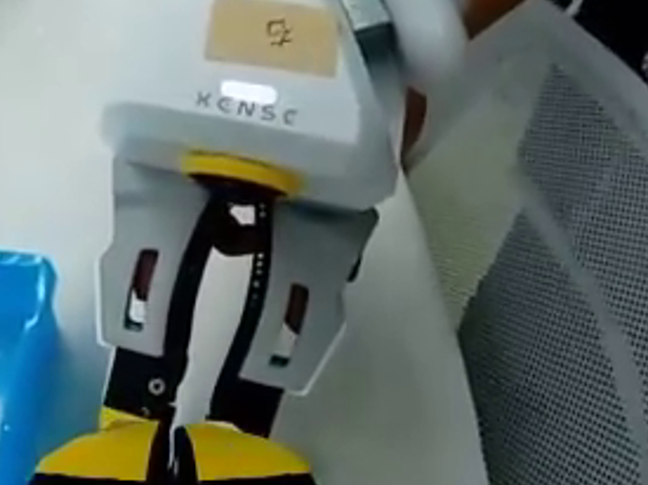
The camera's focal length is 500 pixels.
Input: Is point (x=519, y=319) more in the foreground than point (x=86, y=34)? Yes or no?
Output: Yes
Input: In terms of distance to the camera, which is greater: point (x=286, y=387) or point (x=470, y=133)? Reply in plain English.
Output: Point (x=470, y=133) is the farther one.
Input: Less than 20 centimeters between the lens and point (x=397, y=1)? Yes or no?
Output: Yes
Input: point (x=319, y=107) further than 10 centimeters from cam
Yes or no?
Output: No
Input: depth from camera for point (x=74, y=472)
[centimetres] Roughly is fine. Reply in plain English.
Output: Somewhere near 8 centimeters.
